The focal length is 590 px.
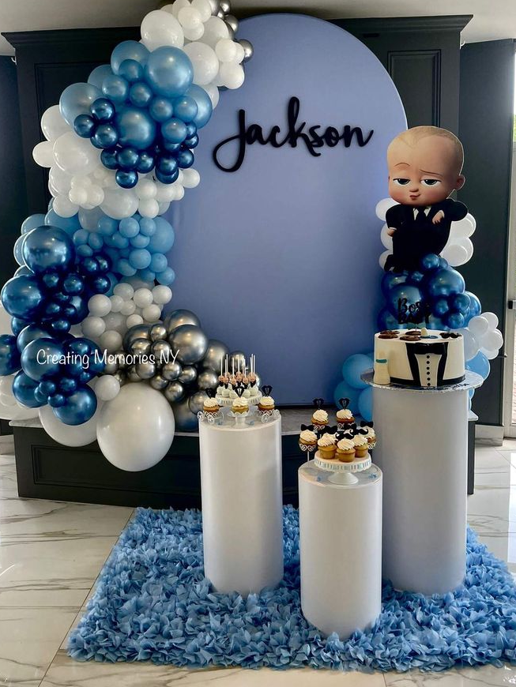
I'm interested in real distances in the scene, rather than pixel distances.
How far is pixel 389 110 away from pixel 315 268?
100 cm

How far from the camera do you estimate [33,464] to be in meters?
3.41

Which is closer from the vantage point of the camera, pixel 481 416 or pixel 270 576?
pixel 270 576

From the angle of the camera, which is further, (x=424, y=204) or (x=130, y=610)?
(x=424, y=204)

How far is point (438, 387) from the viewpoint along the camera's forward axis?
2.24 metres

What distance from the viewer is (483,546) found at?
106 inches

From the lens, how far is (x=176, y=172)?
9.55ft

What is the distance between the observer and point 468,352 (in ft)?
10.2

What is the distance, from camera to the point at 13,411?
10.6 ft

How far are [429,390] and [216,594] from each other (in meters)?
1.17

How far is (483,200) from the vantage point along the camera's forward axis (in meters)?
3.99

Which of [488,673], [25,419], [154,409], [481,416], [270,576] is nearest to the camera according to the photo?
[488,673]

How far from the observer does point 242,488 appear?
233 centimetres

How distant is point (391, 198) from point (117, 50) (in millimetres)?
1614

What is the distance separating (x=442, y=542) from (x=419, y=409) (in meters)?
0.53

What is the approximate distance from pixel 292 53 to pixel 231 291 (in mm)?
1392

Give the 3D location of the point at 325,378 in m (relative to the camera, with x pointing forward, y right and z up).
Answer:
(3.53, 0.40, -0.21)

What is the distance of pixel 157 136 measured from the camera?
2.82 metres

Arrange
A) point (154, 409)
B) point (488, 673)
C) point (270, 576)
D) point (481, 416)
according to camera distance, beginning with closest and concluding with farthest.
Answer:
point (488, 673) < point (270, 576) < point (154, 409) < point (481, 416)

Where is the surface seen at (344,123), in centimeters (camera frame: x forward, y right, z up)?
(337, 50, 126)

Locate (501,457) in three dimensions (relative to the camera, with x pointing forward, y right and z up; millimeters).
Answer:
(3944, 1619, -758)

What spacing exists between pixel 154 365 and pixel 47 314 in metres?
0.56
